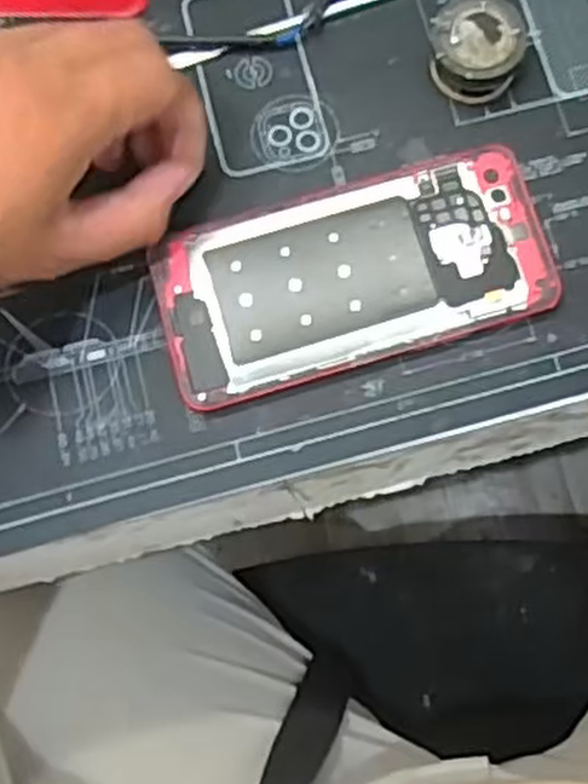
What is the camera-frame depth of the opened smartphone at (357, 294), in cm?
36.0
